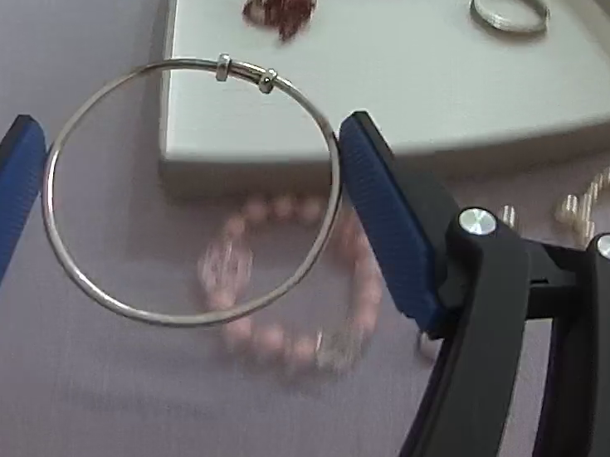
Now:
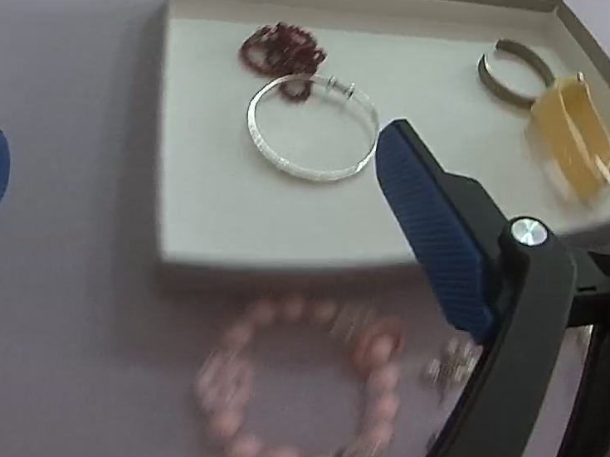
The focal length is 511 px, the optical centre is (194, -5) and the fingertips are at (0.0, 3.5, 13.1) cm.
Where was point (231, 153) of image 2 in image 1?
[233, 87]
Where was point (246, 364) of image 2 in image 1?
[241, 253]
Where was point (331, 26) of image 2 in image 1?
out of view
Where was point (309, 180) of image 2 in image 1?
[300, 102]
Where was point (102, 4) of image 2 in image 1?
out of view
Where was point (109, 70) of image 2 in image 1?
[129, 35]
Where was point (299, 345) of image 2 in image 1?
[289, 237]
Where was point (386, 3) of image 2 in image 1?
out of view
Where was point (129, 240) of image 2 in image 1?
[145, 164]
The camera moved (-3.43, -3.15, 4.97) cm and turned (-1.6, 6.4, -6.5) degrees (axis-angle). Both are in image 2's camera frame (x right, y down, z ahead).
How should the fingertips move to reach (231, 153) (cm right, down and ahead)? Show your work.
In image 1: (233, 87)
Lens distortion: small
Corrected for the turn = (233, 87) rotated by (1.6, -6.4, 6.5) degrees = (166, 73)
Shift in y = 73 - 153 = -80 px
Pixels from centre = 73 - (-5) = 78 px
Depth = (focal length * move down - pixels from centre * move ahead) / shift = (511 * (-3.15) - 78 * 4.97) / (-80) = (-1609.65 - 387.66) / (-80) = -1997.31 / (-80) = 25.0 cm
Right of the camera: about 1.9 cm
Down from the camera: about 8.0 cm
From the fingertips = (right, down, depth) - fingertips = (1.9, 8.0, 25.0) - (0.0, 3.5, 13.1) = (1.9, 4.5, 11.9) cm
If I closed now, would that point be between the fingertips? no
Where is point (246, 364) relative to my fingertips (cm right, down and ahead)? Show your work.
In image 1: (241, 253)
Lens distortion: too large to triangulate
Depth by eye: about 15.6 cm
Right of the camera: about 2.0 cm
Down from the camera: about 14.0 cm
From the fingertips = (right, down, depth) - fingertips = (2.0, 14.0, 15.6) - (0.0, 3.5, 13.1) = (2.0, 10.5, 2.5) cm
If I closed now, would that point be between the fingertips? no
